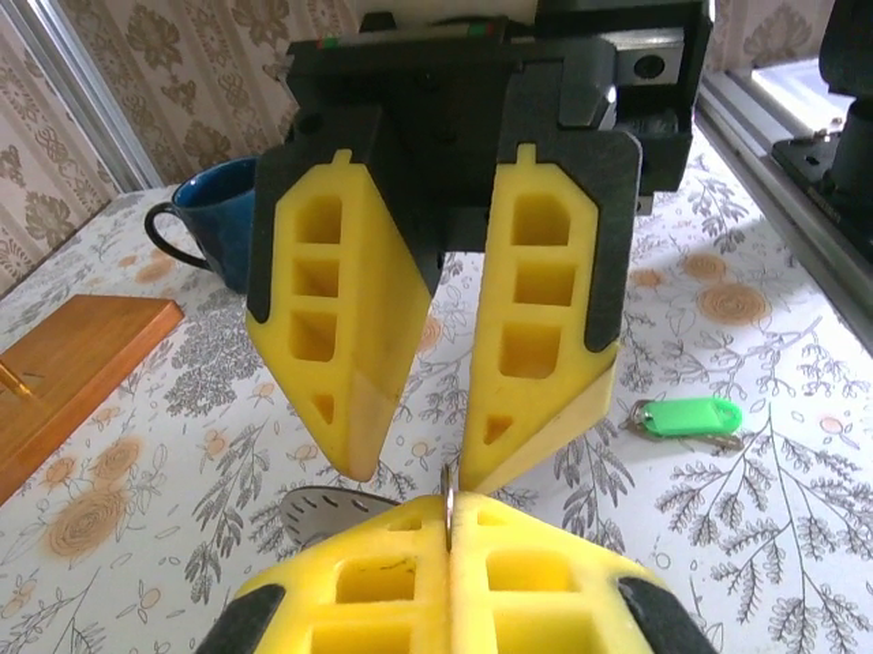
> Would moving the gripper 610 millimetres in its pointing direction leave it still before the blue mug?
No
> The blue mug sideways from the fingers: how far? [millimeters] Answer in a sentence.
My estimate is 176 millimetres left.
> Operator question: is the wooden board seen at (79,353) on the right of the gripper?
No
